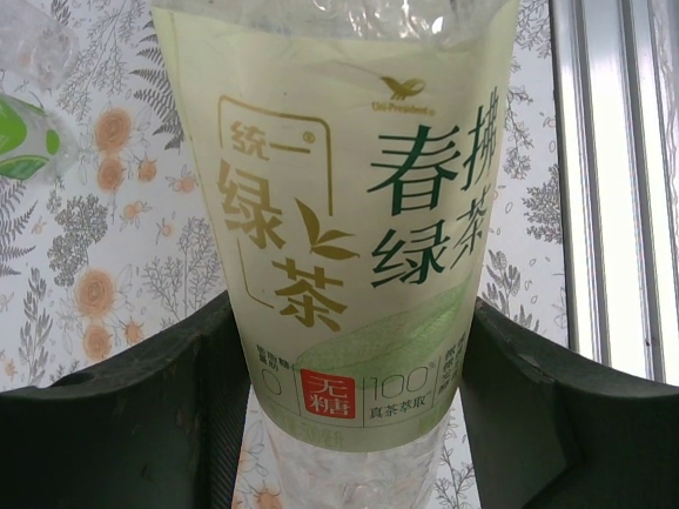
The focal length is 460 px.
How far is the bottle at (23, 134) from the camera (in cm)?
39.3
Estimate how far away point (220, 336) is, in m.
0.10
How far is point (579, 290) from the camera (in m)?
0.30
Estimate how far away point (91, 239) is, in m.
0.41
